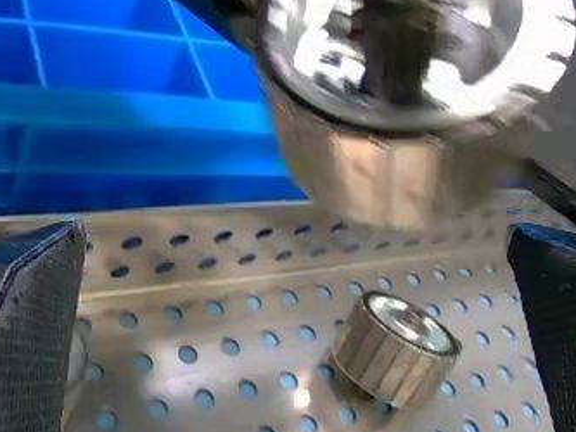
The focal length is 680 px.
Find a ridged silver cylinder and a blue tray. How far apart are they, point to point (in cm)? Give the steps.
Ridged silver cylinder: at (393, 349), depth ≈ 19.9 cm
Blue tray: at (101, 99), depth ≈ 17.9 cm
Difference in the image plane ≈ 10.8 cm
Depth difference = 19.9 − 17.9 = 2.0 cm
Distance = √(difference in the image plane² + depth difference²) = √(10.8² + 2.0²) = 11.0 cm
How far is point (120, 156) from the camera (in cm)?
18.7
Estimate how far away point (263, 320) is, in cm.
22.3
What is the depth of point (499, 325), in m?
0.27
